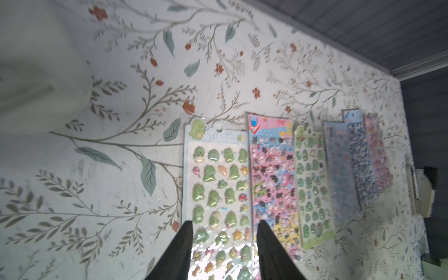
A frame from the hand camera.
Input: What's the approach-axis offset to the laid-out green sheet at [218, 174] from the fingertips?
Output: 103 millimetres.
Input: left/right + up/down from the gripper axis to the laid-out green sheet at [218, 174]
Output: 7 millimetres to the left, then 44 millimetres down.
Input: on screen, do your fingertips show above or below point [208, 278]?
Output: Above.
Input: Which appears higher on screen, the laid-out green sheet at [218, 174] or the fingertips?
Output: The laid-out green sheet at [218, 174].
